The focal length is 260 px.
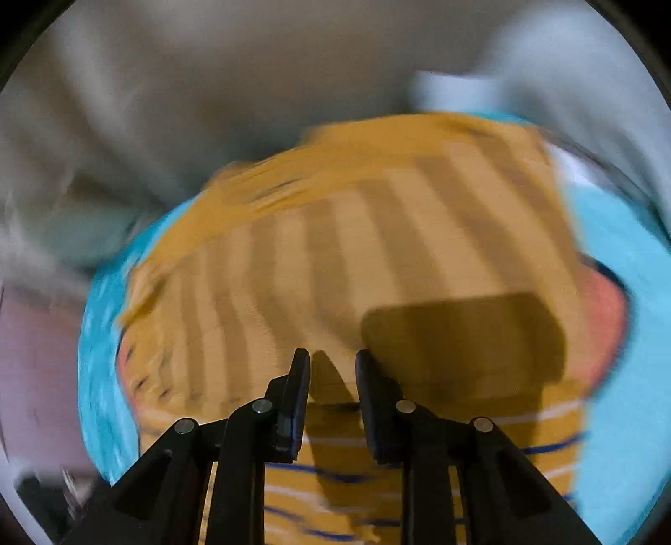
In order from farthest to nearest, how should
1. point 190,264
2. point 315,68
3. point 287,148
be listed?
point 287,148 > point 190,264 > point 315,68

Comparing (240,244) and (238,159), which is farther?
(238,159)

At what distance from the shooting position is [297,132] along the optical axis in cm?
22.9

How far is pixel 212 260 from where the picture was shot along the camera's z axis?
0.188 m

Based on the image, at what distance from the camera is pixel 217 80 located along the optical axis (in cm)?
15.3

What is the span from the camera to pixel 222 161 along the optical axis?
263mm

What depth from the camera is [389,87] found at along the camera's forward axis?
0.173 meters

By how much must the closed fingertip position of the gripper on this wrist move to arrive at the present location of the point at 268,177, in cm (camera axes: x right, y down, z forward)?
(-5.6, -12.9, 7.1)

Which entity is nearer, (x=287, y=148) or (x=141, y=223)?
(x=287, y=148)

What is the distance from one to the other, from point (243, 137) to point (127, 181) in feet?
0.696

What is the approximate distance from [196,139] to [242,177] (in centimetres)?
8.4

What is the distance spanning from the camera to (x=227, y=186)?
0.744 ft

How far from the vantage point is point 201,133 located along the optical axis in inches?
8.46

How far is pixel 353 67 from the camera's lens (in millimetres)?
154

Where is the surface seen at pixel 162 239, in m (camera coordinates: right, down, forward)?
(-0.206, -0.057, 0.257)

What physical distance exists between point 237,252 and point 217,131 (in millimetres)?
154

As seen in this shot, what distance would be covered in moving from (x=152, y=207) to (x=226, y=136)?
0.226 m

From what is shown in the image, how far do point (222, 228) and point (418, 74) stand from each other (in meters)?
0.220

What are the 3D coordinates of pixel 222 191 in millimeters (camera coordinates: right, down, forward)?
(-111, -94, 228)

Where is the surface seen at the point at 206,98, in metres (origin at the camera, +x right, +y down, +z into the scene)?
(-0.118, -0.175, 0.171)

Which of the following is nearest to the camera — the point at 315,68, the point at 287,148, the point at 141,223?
the point at 315,68

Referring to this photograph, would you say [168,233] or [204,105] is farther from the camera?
[168,233]

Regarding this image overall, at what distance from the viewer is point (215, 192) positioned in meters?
0.233

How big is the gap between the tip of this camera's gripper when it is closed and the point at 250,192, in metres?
0.157

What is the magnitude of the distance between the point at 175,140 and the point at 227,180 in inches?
3.64

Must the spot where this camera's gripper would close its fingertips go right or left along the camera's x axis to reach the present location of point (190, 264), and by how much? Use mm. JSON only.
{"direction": "left", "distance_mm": 127}
